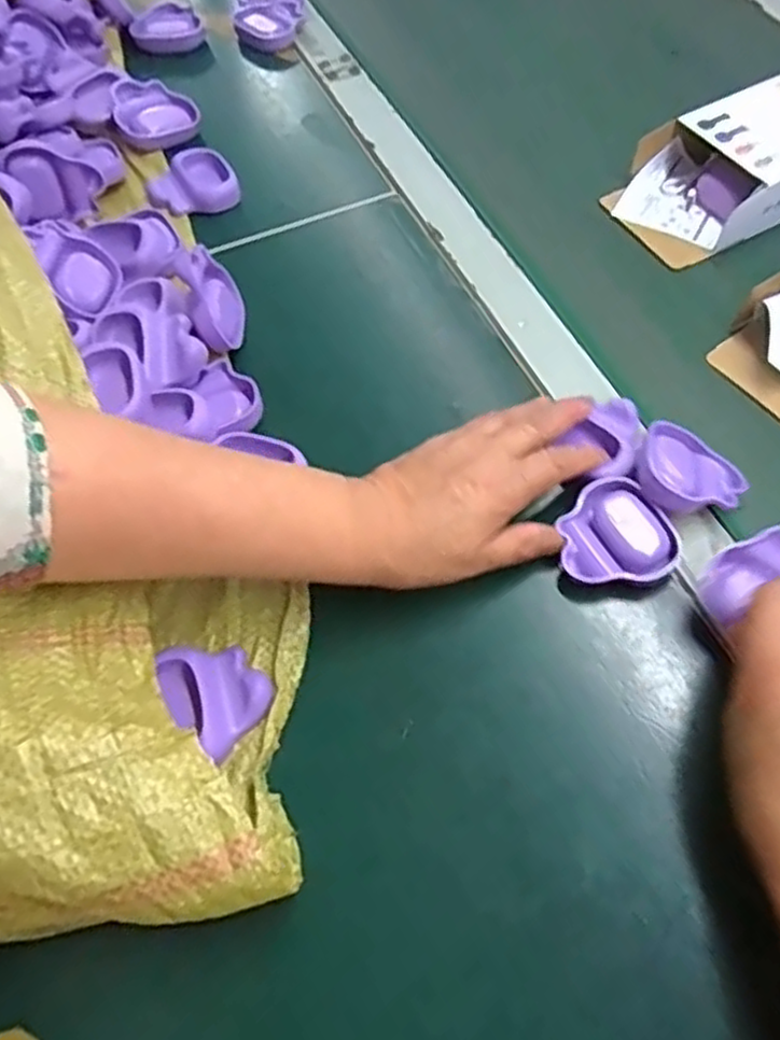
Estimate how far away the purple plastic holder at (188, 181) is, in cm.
59.5
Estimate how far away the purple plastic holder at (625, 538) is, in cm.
41.4
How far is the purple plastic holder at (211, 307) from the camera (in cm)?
49.0
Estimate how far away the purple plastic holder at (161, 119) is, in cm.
62.4
